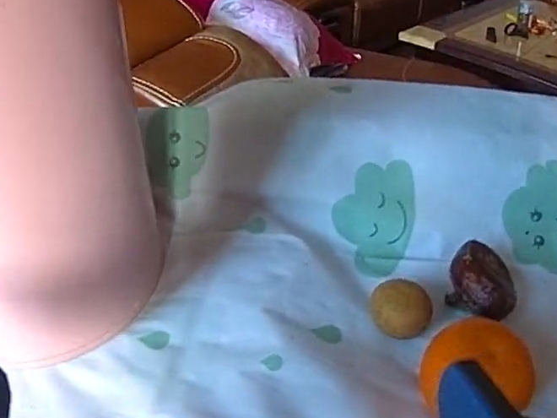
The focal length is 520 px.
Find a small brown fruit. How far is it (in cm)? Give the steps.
Location: (397, 305)
Edges: (401, 279), (401, 339)
Span in pixels = 339 - 279 = 60 px
Actual span: about 2.6 cm
Distance from the camera = focal length * actual span / span in pixels = 520 * 2.6 / 60 = 22.5 cm
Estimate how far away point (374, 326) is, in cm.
22.3
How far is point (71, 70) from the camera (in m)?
0.171
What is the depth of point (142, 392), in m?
0.203
